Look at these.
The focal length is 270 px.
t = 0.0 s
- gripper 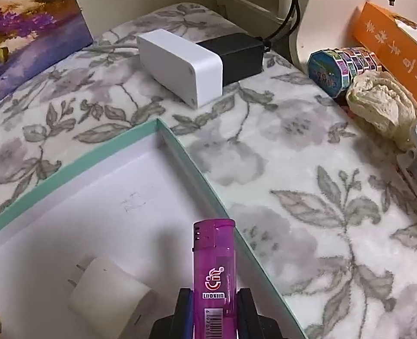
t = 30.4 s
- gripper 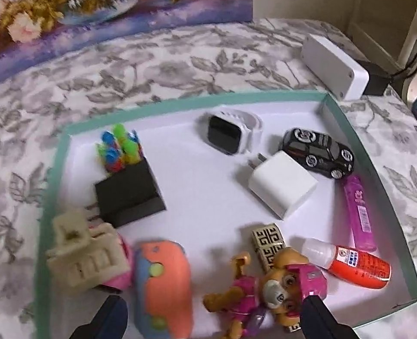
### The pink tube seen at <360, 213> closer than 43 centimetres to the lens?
Yes

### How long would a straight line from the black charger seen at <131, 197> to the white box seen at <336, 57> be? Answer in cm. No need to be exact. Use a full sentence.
From the black charger seen at <131, 197> to the white box seen at <336, 57> it is 30 centimetres.

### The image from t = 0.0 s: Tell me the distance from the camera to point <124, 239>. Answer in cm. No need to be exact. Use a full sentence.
Measured from the camera, point <124, 239> is 18 centimetres away.

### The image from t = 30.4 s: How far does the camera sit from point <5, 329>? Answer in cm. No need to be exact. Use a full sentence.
The depth at point <5, 329> is 16 centimetres.

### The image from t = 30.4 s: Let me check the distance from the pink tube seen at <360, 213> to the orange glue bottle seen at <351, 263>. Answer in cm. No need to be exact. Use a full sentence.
The pink tube seen at <360, 213> and the orange glue bottle seen at <351, 263> are 4 centimetres apart.

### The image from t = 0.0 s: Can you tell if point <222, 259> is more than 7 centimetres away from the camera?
Yes

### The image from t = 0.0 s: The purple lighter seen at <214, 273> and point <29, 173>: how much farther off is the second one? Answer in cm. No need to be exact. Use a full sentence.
With the purple lighter seen at <214, 273> set to zero depth, point <29, 173> sits at 12 centimetres.

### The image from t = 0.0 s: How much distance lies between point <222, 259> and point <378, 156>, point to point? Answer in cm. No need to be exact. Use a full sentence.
The direct distance between point <222, 259> and point <378, 156> works out to 18 centimetres.

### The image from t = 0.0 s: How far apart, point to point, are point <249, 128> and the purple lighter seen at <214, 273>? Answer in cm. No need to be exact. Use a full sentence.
A straight line from point <249, 128> to the purple lighter seen at <214, 273> would be 15 centimetres long.

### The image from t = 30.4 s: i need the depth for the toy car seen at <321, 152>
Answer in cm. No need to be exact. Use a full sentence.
The depth of the toy car seen at <321, 152> is 22 centimetres.

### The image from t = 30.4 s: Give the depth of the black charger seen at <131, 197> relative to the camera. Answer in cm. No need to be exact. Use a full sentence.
The camera is separated from the black charger seen at <131, 197> by 20 centimetres.

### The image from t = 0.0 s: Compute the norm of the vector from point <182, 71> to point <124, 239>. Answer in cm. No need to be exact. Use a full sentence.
The segment joining point <182, 71> and point <124, 239> has a length of 15 centimetres.

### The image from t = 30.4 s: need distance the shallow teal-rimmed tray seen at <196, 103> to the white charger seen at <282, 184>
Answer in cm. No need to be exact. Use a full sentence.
The distance from the shallow teal-rimmed tray seen at <196, 103> to the white charger seen at <282, 184> is 13 centimetres.

